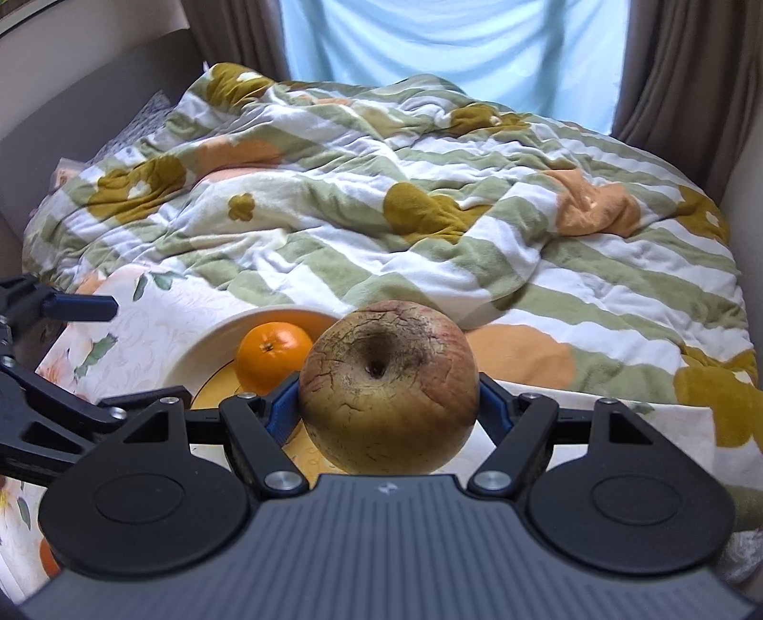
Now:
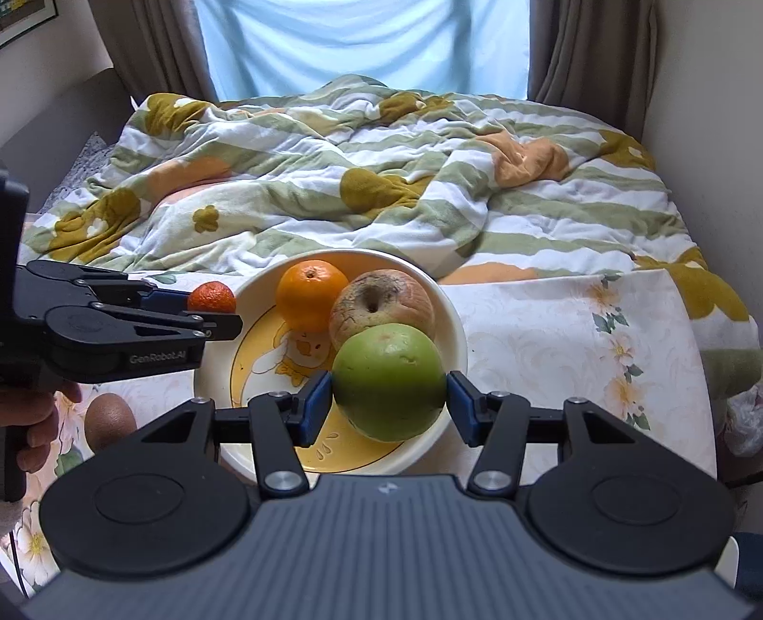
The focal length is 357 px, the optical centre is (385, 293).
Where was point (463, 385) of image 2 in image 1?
on the gripper
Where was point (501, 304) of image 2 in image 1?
hidden
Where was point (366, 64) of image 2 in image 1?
[448, 66]
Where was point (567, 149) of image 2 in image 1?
[641, 202]
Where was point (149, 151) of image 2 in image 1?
[205, 121]
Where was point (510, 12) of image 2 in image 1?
[605, 37]
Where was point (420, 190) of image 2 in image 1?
[471, 220]
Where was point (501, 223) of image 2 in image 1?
[551, 276]
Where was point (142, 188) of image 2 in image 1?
[189, 159]
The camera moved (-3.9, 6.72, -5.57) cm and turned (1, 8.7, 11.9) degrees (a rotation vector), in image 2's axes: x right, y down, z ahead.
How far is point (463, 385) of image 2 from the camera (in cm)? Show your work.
In image 1: it moves with the camera, so can't triangulate
Depth ≈ 11.7 cm
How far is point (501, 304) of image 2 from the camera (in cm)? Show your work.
In image 1: hidden, so can't triangulate
Depth ≈ 30.0 cm
